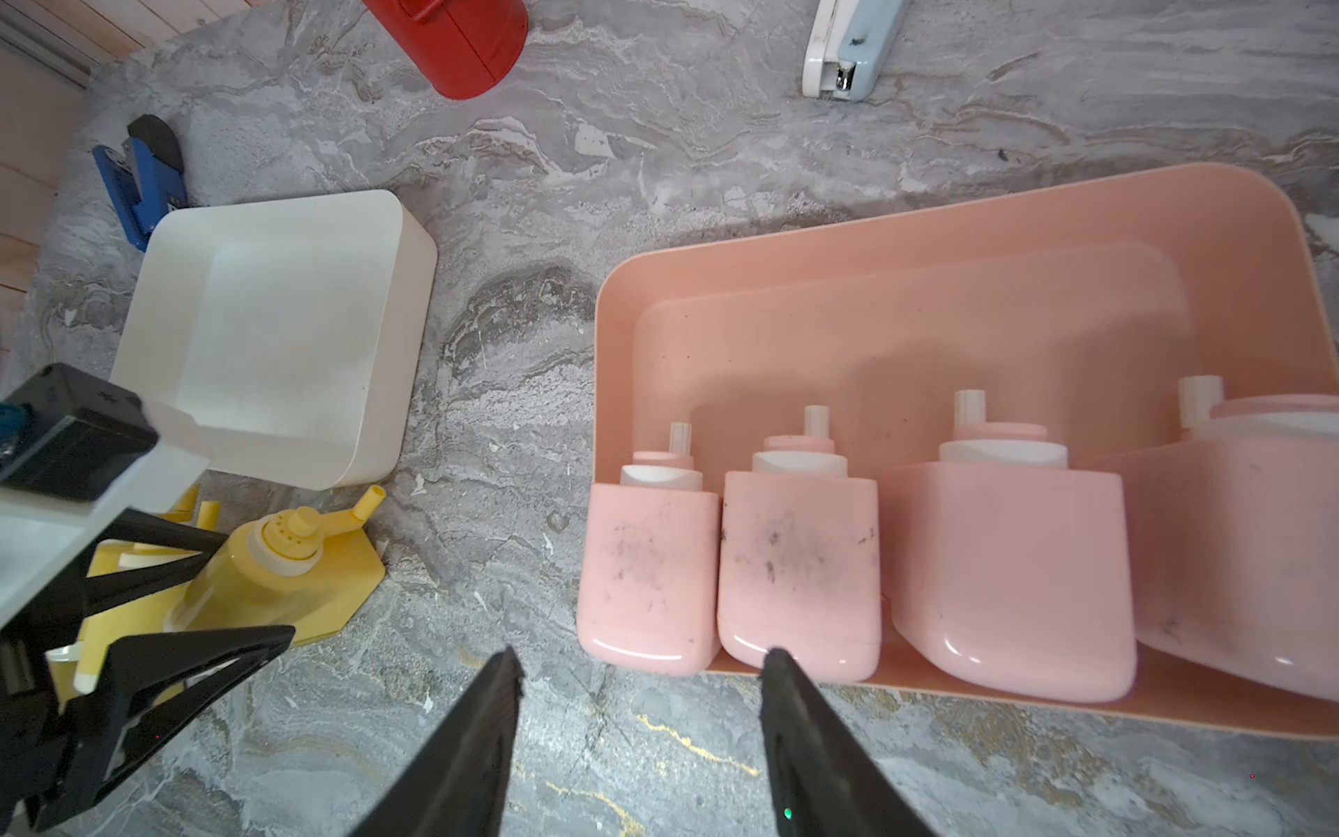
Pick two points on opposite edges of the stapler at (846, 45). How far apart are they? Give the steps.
Actual size: about 4.0 cm
Opposite edges: (809, 36), (886, 55)
Size in the image = sqrt((886 - 809)^2 + (55 - 36)^2) = 79 px
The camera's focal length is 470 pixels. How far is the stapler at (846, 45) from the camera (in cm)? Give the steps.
Depth = focal length * actual size / size in the image = 470 * 4.0 / 79 = 23.8 cm
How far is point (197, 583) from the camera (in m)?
0.243
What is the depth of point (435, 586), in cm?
29.3
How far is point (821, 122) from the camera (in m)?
0.269
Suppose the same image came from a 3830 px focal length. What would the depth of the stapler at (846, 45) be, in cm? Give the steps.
Depth = focal length * actual size / size in the image = 3830 * 4.0 / 79 = 193.9 cm
